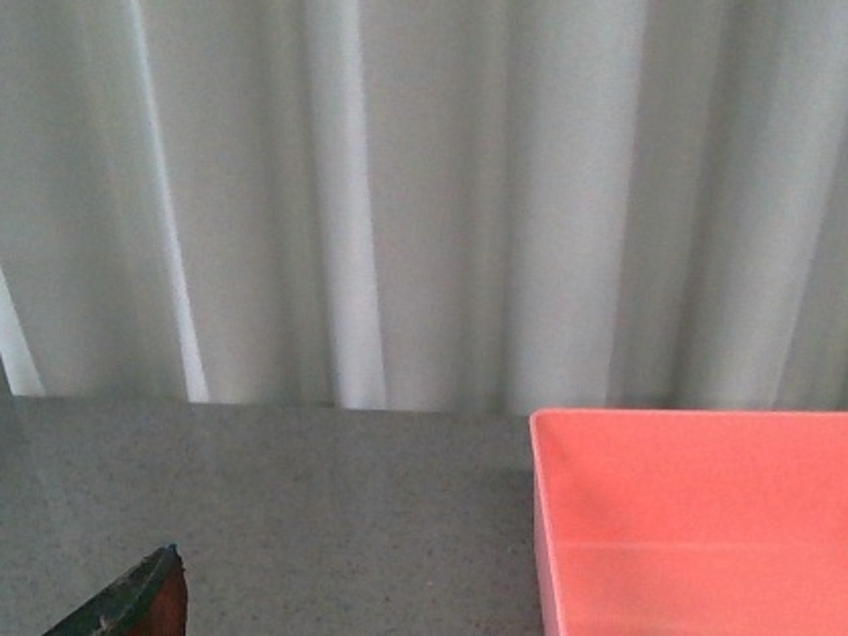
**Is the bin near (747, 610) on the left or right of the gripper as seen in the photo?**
Right.

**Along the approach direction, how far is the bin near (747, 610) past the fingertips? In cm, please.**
28.7cm.

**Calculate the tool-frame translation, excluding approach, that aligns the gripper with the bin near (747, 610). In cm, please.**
17.7cm to the right, 29.3cm down.

